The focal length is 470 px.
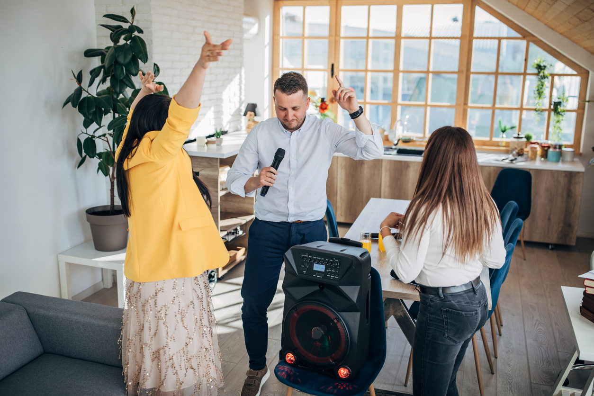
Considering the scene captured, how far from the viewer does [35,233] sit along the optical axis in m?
3.13

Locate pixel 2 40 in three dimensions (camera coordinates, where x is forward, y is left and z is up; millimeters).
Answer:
(2766, 1748, 935)

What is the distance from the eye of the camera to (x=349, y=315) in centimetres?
170

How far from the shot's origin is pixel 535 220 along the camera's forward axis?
4836 millimetres

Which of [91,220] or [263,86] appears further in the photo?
[263,86]

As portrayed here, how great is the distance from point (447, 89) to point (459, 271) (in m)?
4.26

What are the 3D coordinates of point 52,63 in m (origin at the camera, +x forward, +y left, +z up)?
(3.12, 1.64, 0.90)

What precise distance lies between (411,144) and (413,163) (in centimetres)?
61

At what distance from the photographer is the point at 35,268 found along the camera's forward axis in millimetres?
3146

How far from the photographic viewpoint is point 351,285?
1.67 m

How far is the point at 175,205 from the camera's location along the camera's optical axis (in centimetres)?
188

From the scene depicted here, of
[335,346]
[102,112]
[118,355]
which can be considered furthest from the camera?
[102,112]

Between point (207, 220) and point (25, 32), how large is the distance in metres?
1.97

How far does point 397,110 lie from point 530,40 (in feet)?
5.28

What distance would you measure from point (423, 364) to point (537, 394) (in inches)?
45.6

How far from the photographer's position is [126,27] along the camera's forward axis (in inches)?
143

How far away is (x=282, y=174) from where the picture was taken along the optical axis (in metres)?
2.37

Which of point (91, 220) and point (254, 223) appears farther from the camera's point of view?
point (91, 220)

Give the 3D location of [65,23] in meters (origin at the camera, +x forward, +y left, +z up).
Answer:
(3.21, 1.60, 1.20)

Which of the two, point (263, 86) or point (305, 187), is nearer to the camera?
point (305, 187)

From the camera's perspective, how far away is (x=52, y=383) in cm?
195

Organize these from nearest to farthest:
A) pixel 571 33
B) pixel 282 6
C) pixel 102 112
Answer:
pixel 102 112 < pixel 571 33 < pixel 282 6

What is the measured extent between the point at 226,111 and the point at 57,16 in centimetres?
209
